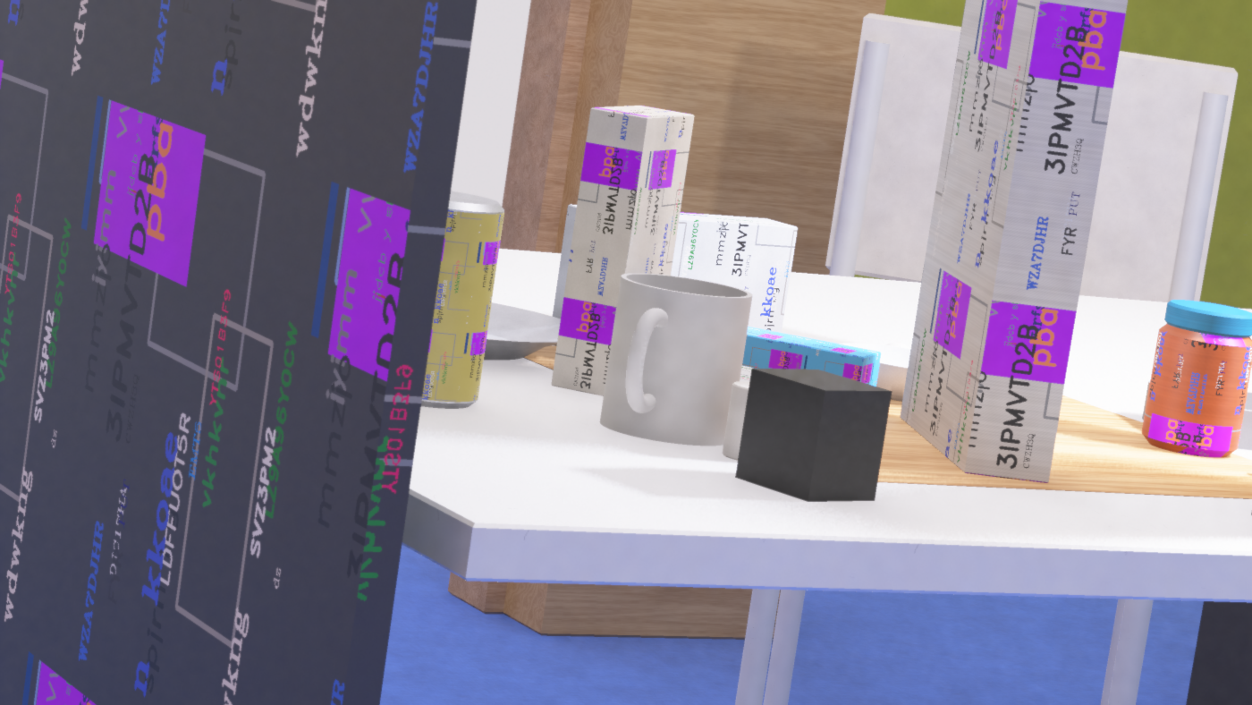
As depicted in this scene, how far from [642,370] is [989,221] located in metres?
0.25

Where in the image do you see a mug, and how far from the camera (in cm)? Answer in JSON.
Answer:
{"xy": [674, 358], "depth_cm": 205.4}

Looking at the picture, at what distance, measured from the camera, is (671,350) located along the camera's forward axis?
6.738 ft

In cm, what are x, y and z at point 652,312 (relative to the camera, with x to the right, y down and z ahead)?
(1.5, -2.3, 203.4)

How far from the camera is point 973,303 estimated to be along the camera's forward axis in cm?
213.6

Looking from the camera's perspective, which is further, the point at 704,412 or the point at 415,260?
the point at 704,412

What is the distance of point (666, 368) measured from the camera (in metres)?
2.06

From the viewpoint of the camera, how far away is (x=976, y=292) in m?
2.13

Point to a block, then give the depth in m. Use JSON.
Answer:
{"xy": [813, 435], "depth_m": 1.933}

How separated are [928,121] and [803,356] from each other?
1.71 metres

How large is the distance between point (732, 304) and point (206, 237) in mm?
336

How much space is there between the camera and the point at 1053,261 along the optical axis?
6.869ft

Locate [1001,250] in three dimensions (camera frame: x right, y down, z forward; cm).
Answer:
(22.2, -6.1, 208.8)

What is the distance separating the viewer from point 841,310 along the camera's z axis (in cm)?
282.7

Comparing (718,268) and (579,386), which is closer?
(579,386)

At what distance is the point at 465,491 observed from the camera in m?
1.82

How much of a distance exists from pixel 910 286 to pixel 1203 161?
3.060 feet

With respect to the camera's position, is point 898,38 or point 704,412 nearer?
point 704,412

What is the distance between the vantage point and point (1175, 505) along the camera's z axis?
6.905 feet
